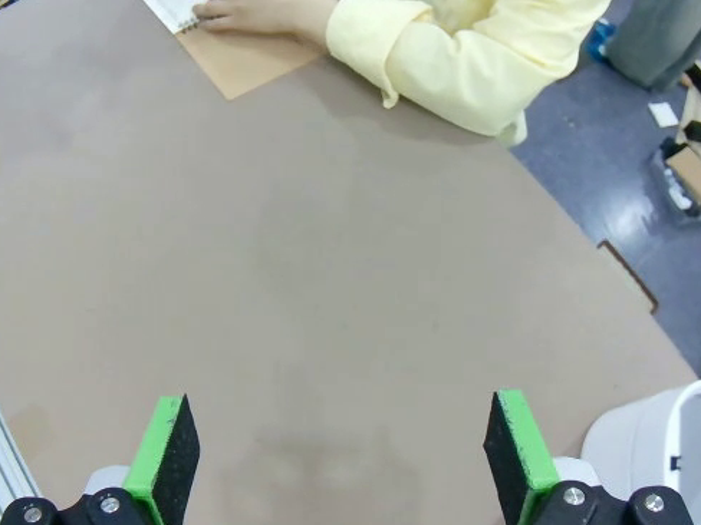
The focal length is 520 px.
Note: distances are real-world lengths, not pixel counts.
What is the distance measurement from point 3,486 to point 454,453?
522 mm

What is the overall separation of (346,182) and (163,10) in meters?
0.360

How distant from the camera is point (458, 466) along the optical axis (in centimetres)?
42.9

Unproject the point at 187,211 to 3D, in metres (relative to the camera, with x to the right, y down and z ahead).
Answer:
(-0.161, -0.050, 0.497)

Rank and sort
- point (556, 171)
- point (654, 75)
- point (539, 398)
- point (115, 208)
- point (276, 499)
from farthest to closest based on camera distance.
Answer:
point (654, 75)
point (556, 171)
point (115, 208)
point (539, 398)
point (276, 499)

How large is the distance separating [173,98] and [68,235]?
7.72 inches

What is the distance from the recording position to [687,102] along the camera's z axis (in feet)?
6.270

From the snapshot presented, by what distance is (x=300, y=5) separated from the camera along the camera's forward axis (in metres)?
0.554

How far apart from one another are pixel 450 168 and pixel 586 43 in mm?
1911

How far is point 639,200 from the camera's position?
1.698 metres

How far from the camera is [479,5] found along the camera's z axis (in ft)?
1.782

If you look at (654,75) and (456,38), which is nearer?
(456,38)

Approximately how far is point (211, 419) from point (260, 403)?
0.148ft

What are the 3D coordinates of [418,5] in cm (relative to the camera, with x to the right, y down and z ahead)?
(7.8, -29.5, 54.4)

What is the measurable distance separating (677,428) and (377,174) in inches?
14.68

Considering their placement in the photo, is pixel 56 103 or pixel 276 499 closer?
pixel 276 499

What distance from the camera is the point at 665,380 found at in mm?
479

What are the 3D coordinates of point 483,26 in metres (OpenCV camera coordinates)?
(0.143, -0.254, 0.509)

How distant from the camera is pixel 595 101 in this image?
6.115ft

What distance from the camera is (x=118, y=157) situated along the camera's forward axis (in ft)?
1.687

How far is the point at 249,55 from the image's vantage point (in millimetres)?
585

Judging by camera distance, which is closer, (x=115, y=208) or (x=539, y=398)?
(x=539, y=398)

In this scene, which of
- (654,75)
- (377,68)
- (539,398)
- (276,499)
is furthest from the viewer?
(654,75)
